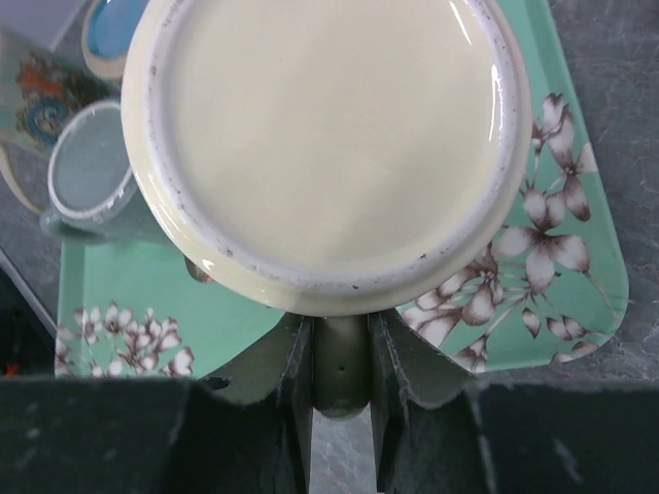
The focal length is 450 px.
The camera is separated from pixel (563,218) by two hundred seventy-four millimetres.
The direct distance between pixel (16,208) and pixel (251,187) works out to five hundred ten millimetres.
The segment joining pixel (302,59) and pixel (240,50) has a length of fourteen millimetres.
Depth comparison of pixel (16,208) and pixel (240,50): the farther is pixel (16,208).
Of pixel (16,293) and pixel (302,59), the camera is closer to pixel (302,59).
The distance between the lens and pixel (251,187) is one hundred four millimetres.
